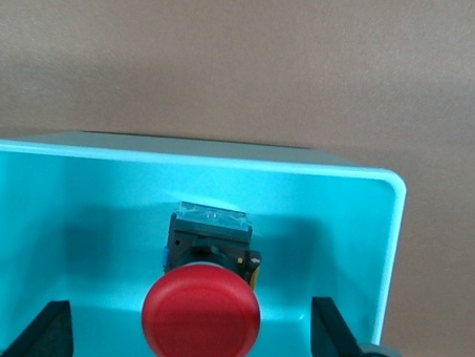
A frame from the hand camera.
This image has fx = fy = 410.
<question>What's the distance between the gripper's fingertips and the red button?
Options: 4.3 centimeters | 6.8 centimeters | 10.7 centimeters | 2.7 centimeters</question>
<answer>4.3 centimeters</answer>
